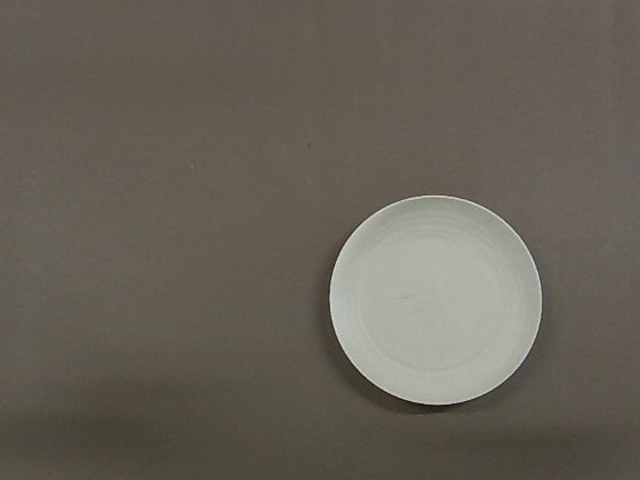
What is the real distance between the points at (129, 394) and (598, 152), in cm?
58.6
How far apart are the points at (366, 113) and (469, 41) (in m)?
0.145
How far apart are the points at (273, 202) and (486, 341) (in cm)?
27.9
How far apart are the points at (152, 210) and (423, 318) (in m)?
0.323
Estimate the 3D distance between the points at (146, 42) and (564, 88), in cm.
47.6
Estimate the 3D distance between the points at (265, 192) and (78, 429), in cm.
33.1
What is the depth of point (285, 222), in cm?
87.3
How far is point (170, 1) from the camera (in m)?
0.891
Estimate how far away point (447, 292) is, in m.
0.849
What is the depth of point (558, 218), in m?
0.875
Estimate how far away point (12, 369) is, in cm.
85.2
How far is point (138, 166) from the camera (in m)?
0.880
